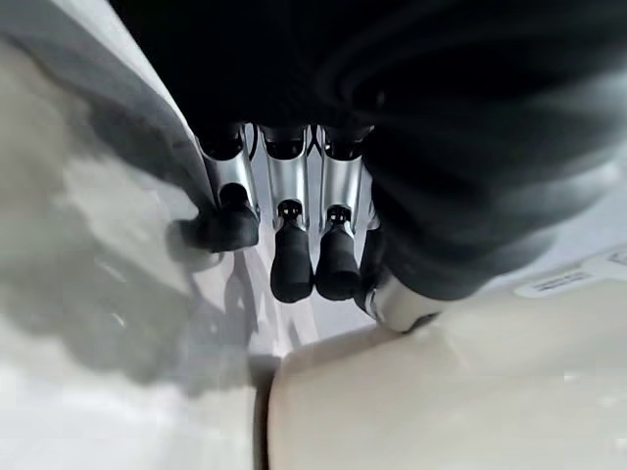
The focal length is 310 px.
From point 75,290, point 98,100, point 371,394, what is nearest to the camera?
point 75,290

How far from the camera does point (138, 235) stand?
2.62 inches

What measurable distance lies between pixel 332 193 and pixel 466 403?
3.50 inches

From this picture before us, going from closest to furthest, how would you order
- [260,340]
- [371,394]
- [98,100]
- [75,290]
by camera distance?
[75,290], [98,100], [371,394], [260,340]

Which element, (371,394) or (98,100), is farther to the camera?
(371,394)

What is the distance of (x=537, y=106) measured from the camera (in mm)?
44

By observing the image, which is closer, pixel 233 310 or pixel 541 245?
pixel 541 245

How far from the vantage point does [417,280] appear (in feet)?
0.287

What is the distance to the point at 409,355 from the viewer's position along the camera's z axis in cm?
10.5

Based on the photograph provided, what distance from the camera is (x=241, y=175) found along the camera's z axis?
0.120 meters

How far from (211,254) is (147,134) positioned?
40 mm

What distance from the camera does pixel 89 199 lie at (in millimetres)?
55

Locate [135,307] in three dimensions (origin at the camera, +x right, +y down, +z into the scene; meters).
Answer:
(-0.035, 0.010, 0.059)

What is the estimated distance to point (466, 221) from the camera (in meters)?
0.062

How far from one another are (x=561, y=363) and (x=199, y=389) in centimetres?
10.3

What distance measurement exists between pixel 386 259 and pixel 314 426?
0.164 ft

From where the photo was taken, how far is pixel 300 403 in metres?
0.084

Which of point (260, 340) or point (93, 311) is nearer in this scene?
point (93, 311)

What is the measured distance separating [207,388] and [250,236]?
0.056 meters

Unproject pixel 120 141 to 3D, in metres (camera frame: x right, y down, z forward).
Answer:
(-0.046, -0.026, 0.071)

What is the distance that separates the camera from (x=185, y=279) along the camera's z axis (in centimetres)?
8.2

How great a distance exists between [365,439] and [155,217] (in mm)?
77

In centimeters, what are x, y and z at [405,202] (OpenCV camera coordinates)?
(1.9, -1.1, 6.8)
